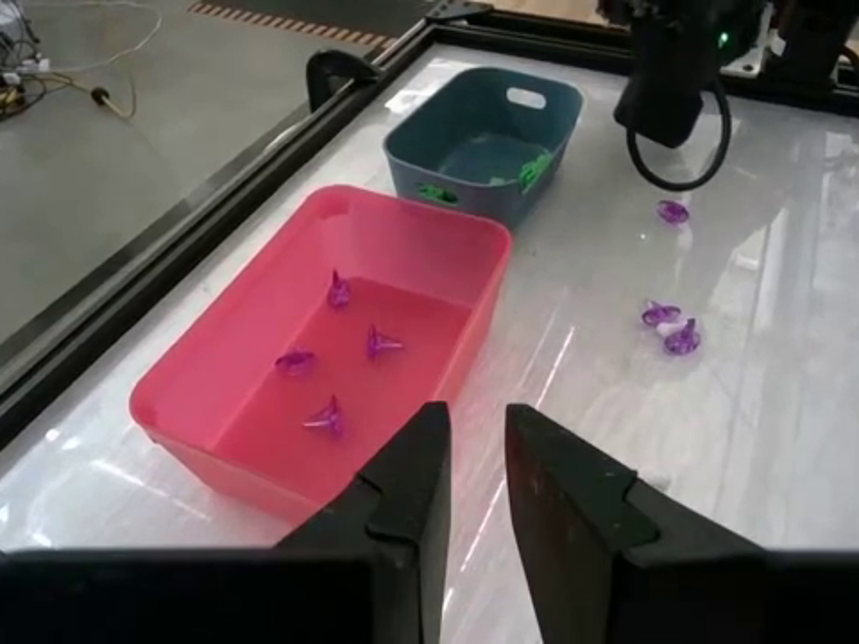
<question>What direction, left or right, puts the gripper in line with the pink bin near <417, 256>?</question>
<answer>The pink bin near <417, 256>? left.</answer>
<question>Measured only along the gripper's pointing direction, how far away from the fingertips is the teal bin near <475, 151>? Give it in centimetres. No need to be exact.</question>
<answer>Approx. 41 centimeters.</answer>
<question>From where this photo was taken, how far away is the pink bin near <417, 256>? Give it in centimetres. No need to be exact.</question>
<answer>Around 36 centimeters.</answer>
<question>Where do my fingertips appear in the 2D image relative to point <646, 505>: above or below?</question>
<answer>In the 2D image, the fingertips are above point <646, 505>.</answer>
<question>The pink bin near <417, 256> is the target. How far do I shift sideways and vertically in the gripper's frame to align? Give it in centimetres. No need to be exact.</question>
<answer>The gripper should go 2 centimeters left and 3 centimeters down.</answer>
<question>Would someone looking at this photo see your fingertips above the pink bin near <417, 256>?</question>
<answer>No.</answer>
